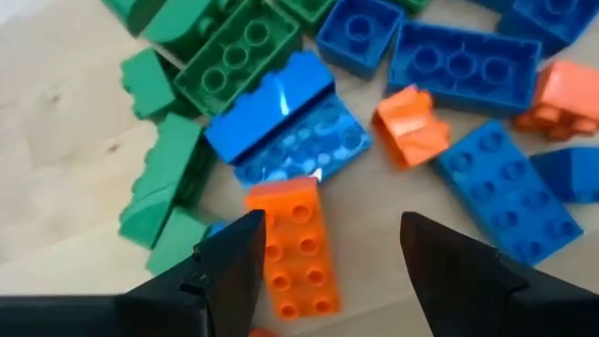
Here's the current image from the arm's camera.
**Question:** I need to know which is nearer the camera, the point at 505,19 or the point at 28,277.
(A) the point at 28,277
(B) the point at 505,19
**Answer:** B

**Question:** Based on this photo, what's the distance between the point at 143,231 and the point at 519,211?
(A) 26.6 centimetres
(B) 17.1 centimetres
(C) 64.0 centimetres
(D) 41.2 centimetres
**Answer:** B

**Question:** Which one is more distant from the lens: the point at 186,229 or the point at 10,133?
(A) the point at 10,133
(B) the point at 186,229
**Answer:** A

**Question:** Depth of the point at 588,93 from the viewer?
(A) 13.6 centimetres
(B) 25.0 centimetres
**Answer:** A

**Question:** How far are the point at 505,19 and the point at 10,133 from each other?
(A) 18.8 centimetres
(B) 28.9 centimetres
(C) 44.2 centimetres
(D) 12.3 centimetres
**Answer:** B

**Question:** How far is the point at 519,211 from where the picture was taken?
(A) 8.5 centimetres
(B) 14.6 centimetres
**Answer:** B

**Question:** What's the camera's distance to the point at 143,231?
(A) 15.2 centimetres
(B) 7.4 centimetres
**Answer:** A

